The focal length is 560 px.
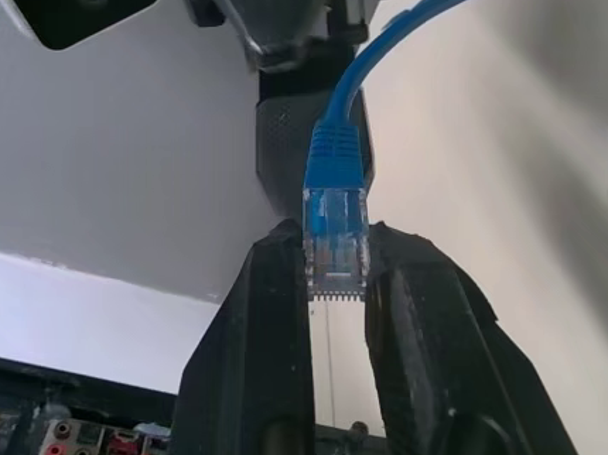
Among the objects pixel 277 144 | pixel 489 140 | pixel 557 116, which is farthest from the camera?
pixel 489 140

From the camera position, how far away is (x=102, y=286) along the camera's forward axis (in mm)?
806

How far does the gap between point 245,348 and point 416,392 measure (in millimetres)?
21

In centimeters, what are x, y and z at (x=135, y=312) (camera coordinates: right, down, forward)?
(-23.8, 12.1, 79.0)

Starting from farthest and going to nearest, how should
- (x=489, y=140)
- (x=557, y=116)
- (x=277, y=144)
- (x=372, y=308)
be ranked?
(x=489, y=140), (x=557, y=116), (x=277, y=144), (x=372, y=308)

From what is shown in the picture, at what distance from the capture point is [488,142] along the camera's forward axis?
0.281m

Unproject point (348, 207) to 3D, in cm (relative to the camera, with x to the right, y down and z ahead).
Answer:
(0.8, -0.4, 9.6)

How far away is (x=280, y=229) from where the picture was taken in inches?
3.95

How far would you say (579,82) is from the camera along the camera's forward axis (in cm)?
22.4

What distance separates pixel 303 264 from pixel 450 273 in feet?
0.069

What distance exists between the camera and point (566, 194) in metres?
0.219

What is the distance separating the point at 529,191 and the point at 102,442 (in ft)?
0.722

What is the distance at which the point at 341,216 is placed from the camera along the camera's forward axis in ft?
0.315

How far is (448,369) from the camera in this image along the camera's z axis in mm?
64

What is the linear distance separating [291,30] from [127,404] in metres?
0.232

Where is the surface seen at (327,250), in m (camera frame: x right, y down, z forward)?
(0.004, 0.004, 0.094)

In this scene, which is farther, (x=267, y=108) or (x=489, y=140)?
(x=489, y=140)

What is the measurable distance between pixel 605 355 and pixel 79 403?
22.4 centimetres

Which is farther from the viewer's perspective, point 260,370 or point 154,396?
point 154,396

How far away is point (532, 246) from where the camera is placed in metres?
0.231

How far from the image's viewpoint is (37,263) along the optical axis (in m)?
0.796

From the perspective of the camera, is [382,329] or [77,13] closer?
[382,329]
